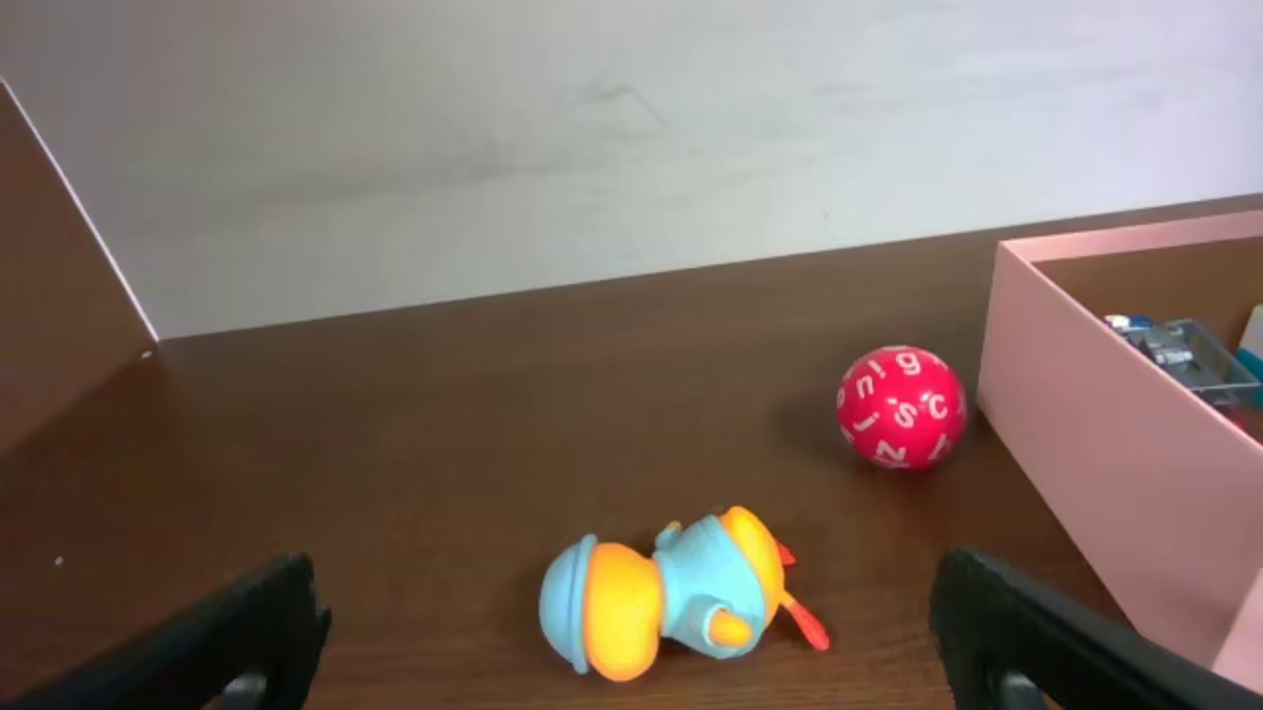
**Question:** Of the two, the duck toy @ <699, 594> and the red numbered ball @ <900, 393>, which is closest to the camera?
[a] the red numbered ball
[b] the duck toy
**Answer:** b

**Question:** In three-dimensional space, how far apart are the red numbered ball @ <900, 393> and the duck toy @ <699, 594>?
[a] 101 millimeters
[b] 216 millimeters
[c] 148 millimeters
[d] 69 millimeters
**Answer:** c

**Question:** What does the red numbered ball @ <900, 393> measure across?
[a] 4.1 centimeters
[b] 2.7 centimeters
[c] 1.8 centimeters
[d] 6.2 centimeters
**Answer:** d

